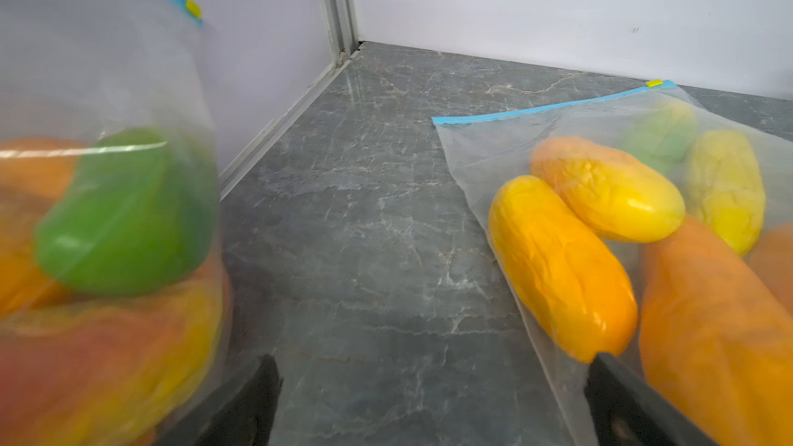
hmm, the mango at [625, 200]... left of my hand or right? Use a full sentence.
Relative to the end effector, the mango at [625, 200] falls on the right.

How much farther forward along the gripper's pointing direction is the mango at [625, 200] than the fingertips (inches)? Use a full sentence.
The remaining forward travel before the fingers are even with the mango at [625, 200] is 3.9 inches.

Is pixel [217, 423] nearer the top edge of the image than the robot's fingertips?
No.

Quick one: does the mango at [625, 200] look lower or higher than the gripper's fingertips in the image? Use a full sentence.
The mango at [625, 200] is higher in the image.

